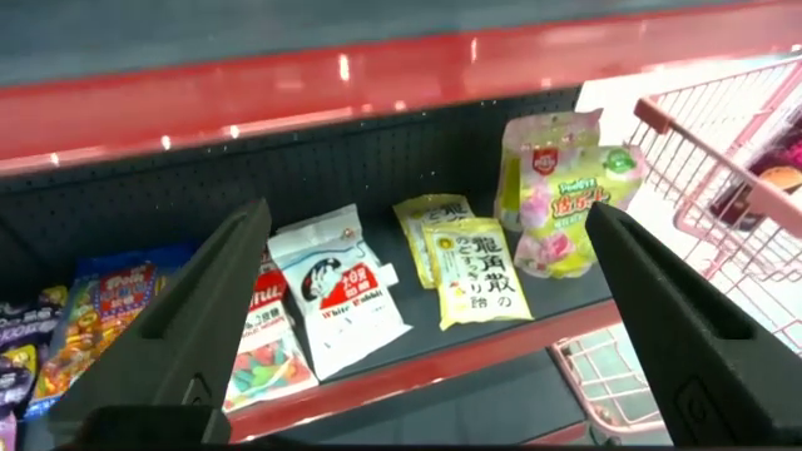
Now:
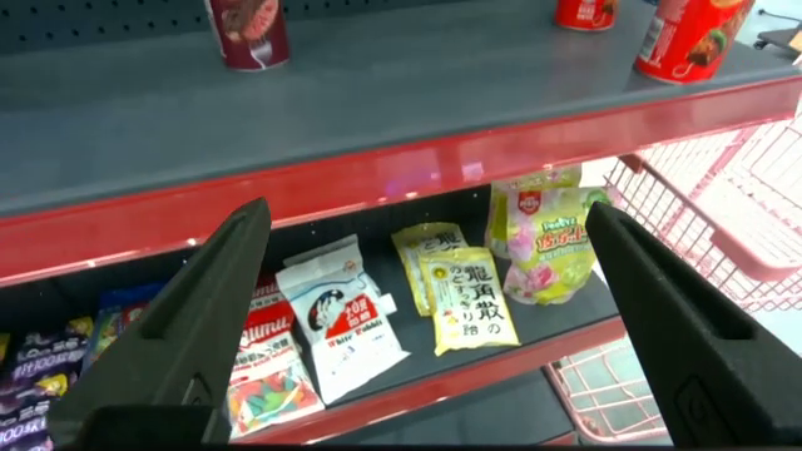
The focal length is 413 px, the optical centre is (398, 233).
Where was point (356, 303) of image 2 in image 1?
[354, 273]
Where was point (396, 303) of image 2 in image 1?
[398, 275]
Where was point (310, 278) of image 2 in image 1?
[304, 246]
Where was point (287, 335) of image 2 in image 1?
[278, 304]
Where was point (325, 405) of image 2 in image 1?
[318, 380]
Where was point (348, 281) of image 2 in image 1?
[346, 249]
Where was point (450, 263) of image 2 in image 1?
[456, 234]
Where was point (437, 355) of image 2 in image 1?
[443, 329]
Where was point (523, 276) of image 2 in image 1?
[536, 245]
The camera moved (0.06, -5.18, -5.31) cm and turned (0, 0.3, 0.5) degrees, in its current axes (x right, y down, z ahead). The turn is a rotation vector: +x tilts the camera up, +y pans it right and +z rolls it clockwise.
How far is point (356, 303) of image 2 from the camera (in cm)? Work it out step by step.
In image 1: (354, 273)
Lens distortion: small
Without the rotation = (354, 273) rotated by (0, -0.3, -0.5) degrees = (352, 273)
Parallax in y = 273 - 303 = -30 px
Pixels from centre = 273 - 233 = 40 px
Depth = (focal length · move down - pixels from centre · move ahead) / parallax = (413 · (-5.18) - 40 · (-5.31)) / (-30) = (-2139.34 - (-212.4)) / (-30) = -1926.94 / (-30) = 64.2 cm
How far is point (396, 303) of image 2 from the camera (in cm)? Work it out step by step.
In image 1: (398, 275)
Lens distortion: small
Without the rotation = (398, 275) rotated by (0, -0.3, -0.5) degrees = (396, 275)
Parallax in y = 275 - 303 = -28 px
Pixels from centre = 275 - 233 = 42 px
Depth = (focal length · move down - pixels from centre · move ahead) / parallax = (413 · (-5.18) - 42 · (-5.31)) / (-28) = (-2139.34 - (-223.02)) / (-28) = -1916.32 / (-28) = 68.4 cm
